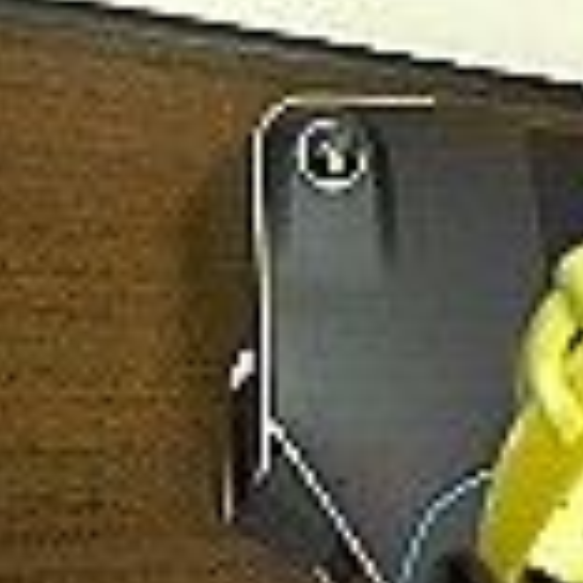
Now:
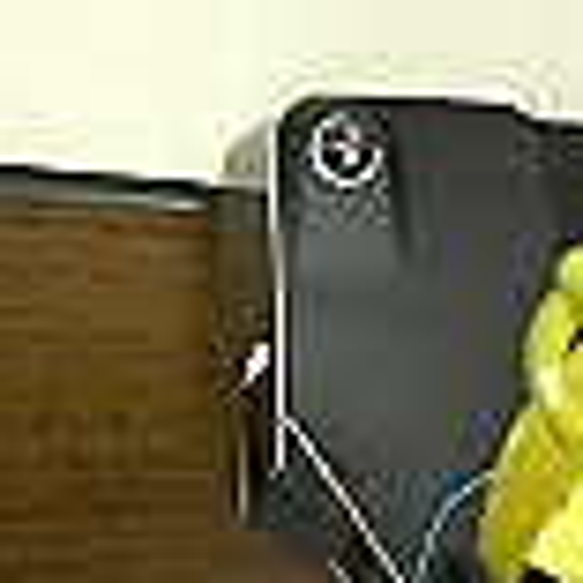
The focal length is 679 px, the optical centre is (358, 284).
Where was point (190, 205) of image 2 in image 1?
[180, 38]
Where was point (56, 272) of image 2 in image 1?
[49, 92]
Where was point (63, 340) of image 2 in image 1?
[56, 155]
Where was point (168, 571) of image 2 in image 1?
[158, 378]
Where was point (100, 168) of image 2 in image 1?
out of view
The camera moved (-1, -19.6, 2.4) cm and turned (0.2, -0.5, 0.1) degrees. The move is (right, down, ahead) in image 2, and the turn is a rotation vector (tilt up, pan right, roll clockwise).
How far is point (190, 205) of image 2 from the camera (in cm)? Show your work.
Same point in image 1: (180, 38)
Lens distortion: small
With the camera's turn undone = (180, 38) rotated by (-0.2, 0.5, -0.1) degrees = (186, 42)
Parallax in y = 42 - 205 = -163 px
Pixels from centre = 42 - 284 = -242 px
Depth = (focal length × move down - pixels from centre × move ahead) / parallax = (679 × (-19.6) - (-242) × 2.4) / (-163) = (-13308.4 - (-580.8)) / (-163) = -12727.6 / (-163) = 78.1 cm
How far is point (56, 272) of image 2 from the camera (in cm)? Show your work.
Same point in image 1: (49, 92)
Lens distortion: small
With the camera's turn undone = (49, 92) rotated by (-0.2, 0.5, -0.1) degrees = (56, 96)
Parallax in y = 96 - 272 = -176 px
Pixels from centre = 96 - 284 = -188 px
Depth = (focal length × move down - pixels from centre × move ahead) / parallax = (679 × (-19.6) - (-188) × 2.4) / (-176) = (-13308.4 - (-451.2)) / (-176) = -12857.2 / (-176) = 73.1 cm
